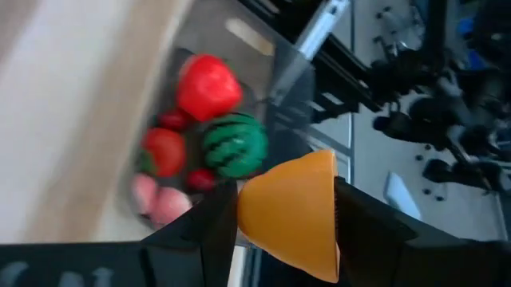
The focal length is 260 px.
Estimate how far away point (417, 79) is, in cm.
43.1
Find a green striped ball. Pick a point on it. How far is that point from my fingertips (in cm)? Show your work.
Where the fingertips would meet: pixel (282, 191), depth ≈ 11.0 cm
Green striped ball: pixel (232, 145), depth ≈ 22.5 cm
Forward = object depth − fingertip depth = 22.5 − 11.0 = 11.5 cm
Right of the fingertips ≈ -3.2 cm
Down from the fingertips ≈ -2.0 cm
Total distance = √(forward² + right² + down²) = √(11.5² + (-3.2)² + (-2.0)²) = 12.1 cm
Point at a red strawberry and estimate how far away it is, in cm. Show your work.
Position in the image: (207, 84)
Opposite edges: (181, 70), (233, 108)
Apparent span = √((233 − 181)² + (108 − 70)²) = 64 px
True span ≈ 5.6 cm
Distance = focal length × true span / apparent span = 260 × 5.6 / 64 = 22.8 cm
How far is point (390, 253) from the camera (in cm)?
6.3
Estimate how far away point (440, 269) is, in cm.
4.8
